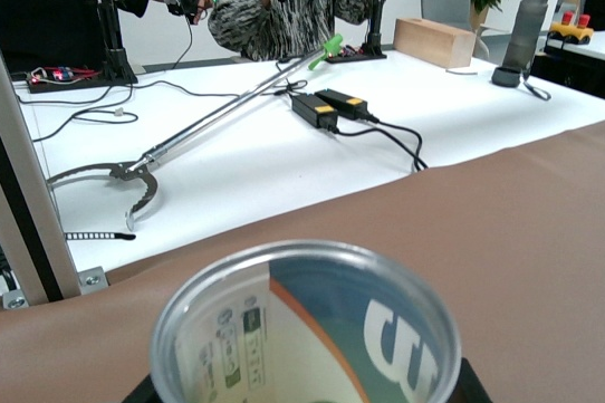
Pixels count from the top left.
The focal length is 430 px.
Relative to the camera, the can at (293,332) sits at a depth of 16.6 centimetres.
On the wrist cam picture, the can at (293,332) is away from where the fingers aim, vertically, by 1.9 centimetres up.
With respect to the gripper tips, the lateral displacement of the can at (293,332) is 1.0 centimetres left.
